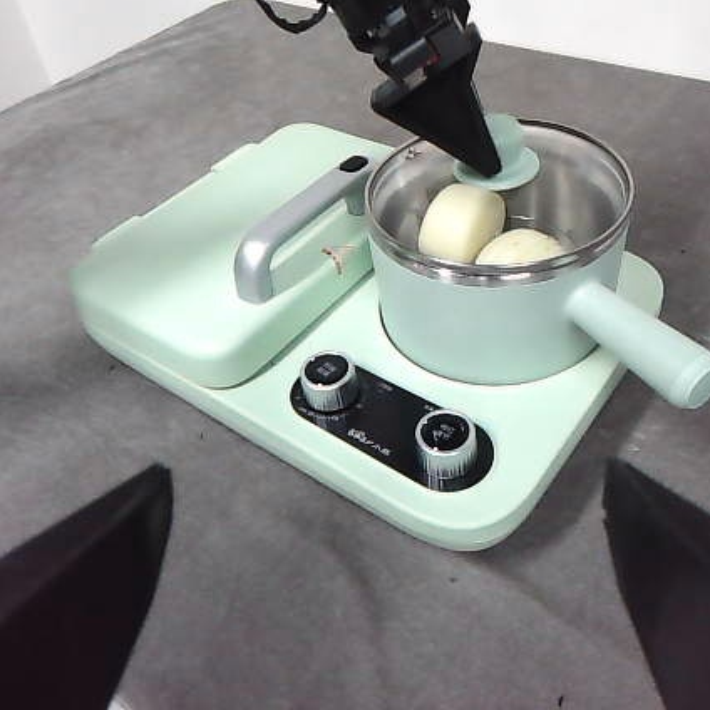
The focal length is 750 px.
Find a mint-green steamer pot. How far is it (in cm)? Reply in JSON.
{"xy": [471, 324], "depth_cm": 42.2}
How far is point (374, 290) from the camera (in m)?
0.527
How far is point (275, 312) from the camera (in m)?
0.478
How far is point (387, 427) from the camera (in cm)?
43.7
